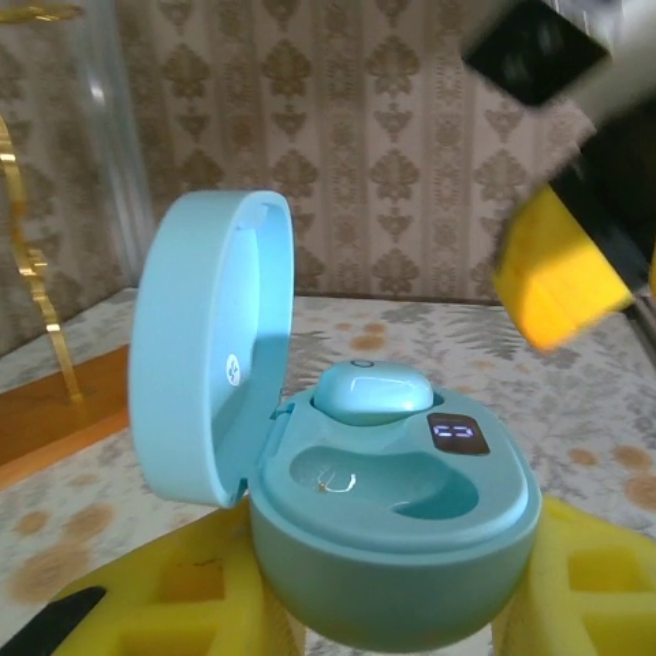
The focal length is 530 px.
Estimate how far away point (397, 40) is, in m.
0.65
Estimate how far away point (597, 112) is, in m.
0.20
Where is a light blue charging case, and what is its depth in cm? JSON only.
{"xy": [398, 499], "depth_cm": 7.1}
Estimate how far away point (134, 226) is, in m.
0.80
